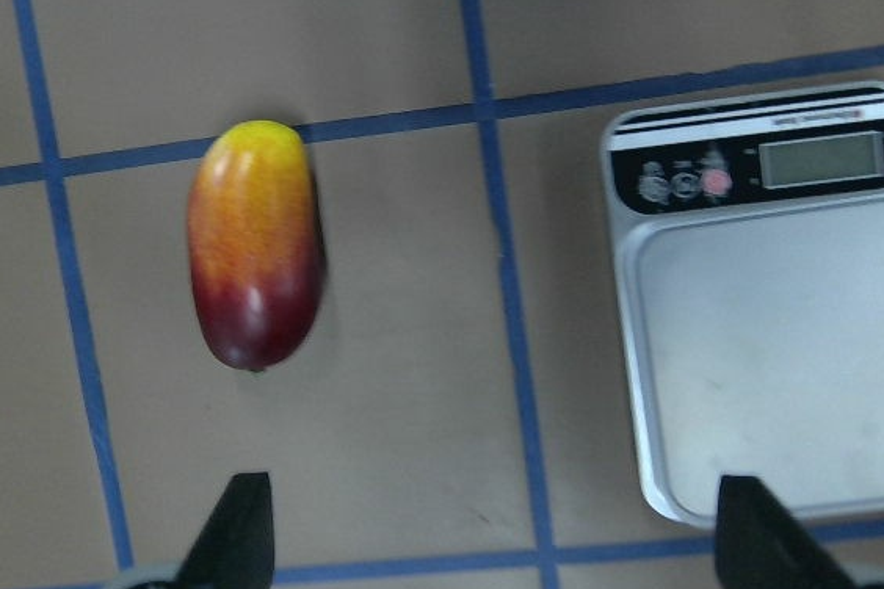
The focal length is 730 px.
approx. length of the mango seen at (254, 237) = 116 mm.
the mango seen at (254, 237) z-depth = 337 mm.
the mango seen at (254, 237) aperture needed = 63 mm.
